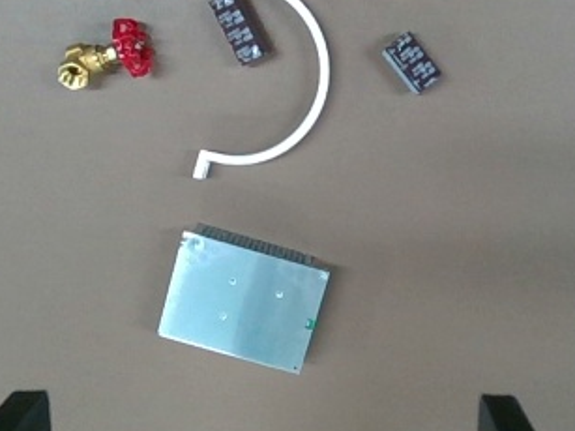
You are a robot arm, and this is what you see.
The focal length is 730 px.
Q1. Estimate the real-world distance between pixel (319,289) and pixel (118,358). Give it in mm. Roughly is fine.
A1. around 208 mm

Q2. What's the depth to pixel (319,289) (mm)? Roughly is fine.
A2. around 632 mm

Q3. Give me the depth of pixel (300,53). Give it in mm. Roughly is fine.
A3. around 624 mm

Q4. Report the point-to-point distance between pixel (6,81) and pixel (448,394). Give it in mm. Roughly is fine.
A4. around 493 mm

